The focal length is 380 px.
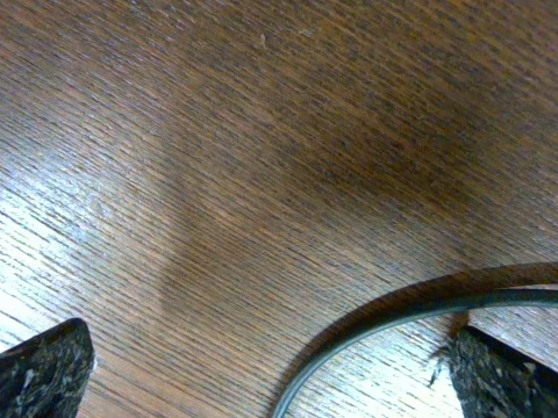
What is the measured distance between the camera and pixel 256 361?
4.30 inches

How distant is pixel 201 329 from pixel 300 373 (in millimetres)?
31

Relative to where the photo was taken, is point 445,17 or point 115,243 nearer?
point 445,17

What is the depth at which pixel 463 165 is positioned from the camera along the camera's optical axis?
0.08 metres

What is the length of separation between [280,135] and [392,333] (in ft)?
0.20

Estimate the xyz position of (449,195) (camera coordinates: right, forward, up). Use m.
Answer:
(0.039, 0.086, 0.003)

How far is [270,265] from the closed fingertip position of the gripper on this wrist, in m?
0.02

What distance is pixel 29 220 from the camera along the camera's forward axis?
10.8 centimetres

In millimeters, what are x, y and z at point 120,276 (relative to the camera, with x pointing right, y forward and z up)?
(-46, 108, -20)

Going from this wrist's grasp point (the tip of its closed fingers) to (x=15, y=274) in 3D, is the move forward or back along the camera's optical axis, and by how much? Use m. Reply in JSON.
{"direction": "forward", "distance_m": 0.020}

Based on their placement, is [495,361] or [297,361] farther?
[297,361]

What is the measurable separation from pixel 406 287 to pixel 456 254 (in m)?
0.01

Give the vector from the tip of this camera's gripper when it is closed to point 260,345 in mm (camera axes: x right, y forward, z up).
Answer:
(-5, 12, -5)

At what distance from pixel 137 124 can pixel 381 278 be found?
0.07 meters

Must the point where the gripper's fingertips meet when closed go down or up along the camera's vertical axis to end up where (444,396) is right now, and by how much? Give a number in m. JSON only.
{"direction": "down", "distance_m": 0.018}

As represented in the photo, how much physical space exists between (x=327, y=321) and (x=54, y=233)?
81 mm

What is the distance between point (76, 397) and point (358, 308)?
0.07m

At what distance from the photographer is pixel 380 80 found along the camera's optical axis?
8.2 cm

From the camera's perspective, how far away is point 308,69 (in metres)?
0.08

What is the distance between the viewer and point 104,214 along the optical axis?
0.10 meters

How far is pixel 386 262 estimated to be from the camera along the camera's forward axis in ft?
0.31

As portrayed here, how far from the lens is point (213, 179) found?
0.311 feet

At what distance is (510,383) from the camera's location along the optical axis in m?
0.07

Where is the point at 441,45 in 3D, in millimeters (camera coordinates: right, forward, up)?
(34, 78, 34)

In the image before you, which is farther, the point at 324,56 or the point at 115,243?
the point at 115,243
